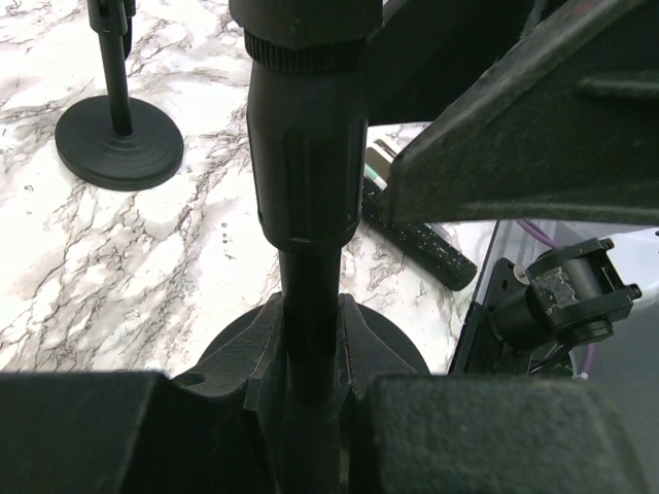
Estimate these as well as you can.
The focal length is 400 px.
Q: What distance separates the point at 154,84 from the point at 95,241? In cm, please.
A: I get 21.4 cm.
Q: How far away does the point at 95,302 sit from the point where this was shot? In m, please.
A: The camera is 0.320 m from the point at 95,302.
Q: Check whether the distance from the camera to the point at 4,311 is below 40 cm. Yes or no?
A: Yes
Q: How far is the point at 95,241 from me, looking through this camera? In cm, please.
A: Maybe 34.4 cm.
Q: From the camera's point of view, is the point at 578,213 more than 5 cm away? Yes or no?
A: Yes
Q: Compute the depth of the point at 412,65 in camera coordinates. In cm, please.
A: Roughly 10.8 cm from the viewpoint.
